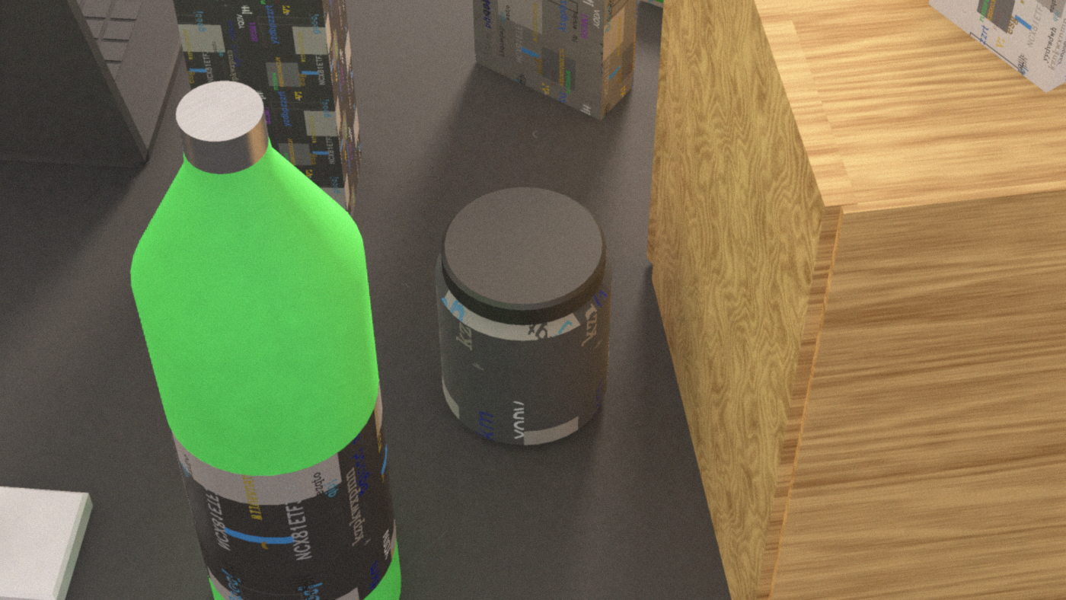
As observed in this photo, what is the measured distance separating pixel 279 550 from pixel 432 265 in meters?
0.27

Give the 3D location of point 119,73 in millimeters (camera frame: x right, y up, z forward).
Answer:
(-246, 135, 1072)

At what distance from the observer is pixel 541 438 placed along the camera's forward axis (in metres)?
0.90

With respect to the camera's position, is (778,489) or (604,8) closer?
(778,489)

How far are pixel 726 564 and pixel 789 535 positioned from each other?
0.11 metres

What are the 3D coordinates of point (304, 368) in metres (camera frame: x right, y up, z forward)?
(-0.085, -0.025, 0.667)

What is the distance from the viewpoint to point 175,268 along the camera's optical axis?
645 mm

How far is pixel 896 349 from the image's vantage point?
2.163ft

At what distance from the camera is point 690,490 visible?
0.89 metres

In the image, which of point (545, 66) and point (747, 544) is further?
point (545, 66)

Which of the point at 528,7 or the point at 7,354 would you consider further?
the point at 528,7

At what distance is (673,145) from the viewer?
869 mm

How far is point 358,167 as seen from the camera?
102.9cm

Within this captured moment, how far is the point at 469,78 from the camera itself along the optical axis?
108.6 cm

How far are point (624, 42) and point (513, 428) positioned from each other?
0.27m

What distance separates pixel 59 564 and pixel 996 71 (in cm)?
48.5

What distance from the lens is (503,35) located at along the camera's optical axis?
1.06 metres
